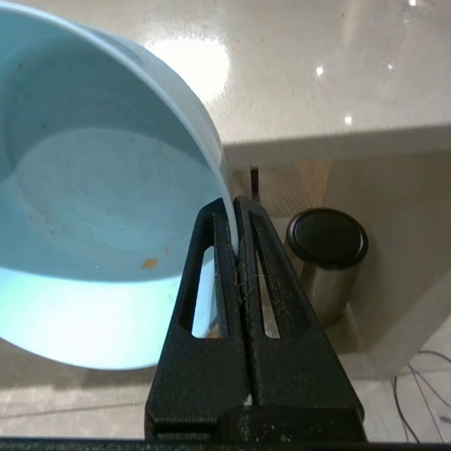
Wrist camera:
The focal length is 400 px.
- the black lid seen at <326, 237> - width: 0.200 meters
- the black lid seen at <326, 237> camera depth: 1.016 meters
